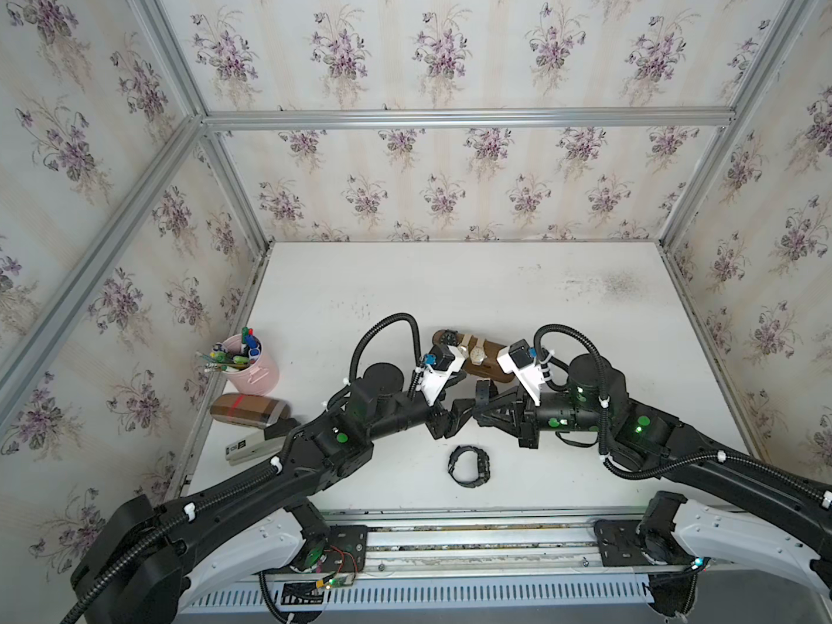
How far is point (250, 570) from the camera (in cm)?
54.5
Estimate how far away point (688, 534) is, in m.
0.61
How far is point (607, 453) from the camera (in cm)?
56.4
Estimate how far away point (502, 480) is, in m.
0.81
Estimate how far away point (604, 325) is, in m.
1.08
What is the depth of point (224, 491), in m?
0.47
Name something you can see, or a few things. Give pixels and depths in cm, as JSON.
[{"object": "black round bracelet watch", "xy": [483, 474], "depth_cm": 78.3}, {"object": "aluminium mounting rail", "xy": [542, 542], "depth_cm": 75.7}, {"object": "pink pen cup", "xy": [242, 357], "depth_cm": 84.1}, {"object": "brown plaid case", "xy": [246, 409], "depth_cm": 86.6}]
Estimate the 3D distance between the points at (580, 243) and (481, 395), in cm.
71.8
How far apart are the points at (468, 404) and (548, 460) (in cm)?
28.2
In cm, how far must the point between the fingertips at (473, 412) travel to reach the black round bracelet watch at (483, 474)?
18.4
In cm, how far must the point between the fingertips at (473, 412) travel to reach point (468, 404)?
1.5
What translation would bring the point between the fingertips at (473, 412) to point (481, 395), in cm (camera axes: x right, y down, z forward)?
1.4, -2.9, -0.5
